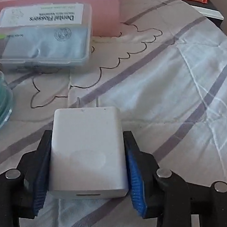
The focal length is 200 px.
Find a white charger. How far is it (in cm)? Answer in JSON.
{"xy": [87, 150], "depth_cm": 9.8}
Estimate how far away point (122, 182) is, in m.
0.085
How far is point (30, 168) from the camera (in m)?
0.080
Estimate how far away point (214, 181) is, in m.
0.097
